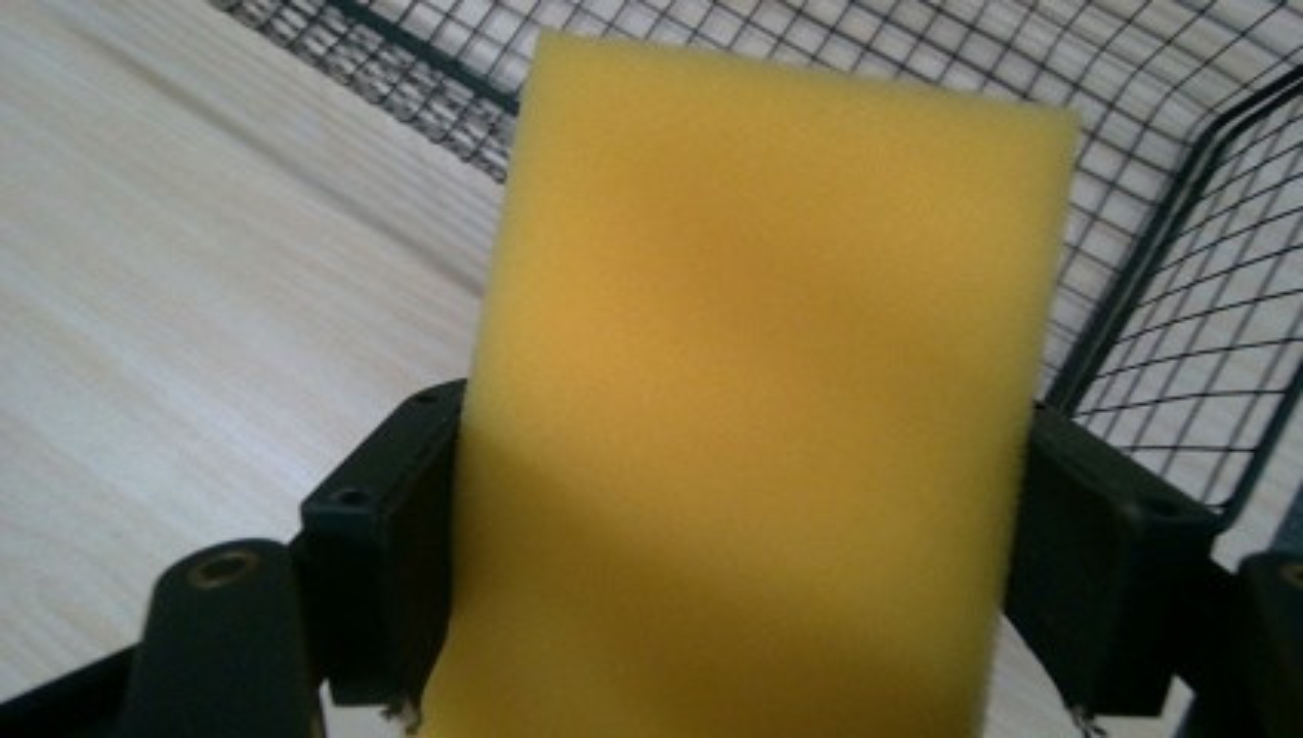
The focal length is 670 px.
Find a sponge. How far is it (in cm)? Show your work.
Position in the image: (769, 416)
Opposite edges: (471, 379), (1023, 469)
Apparent span = √((1023 − 471)² + (469 − 379)²) = 559 px
Real span ≈ 6.6 cm
Depth = focal length × real span / apparent span = 670 × 6.6 / 559 = 7.9 cm
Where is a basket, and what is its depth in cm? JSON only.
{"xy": [1166, 201], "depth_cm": 21.6}
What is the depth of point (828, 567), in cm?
7.6
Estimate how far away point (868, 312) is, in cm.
7.5
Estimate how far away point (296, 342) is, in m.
0.217
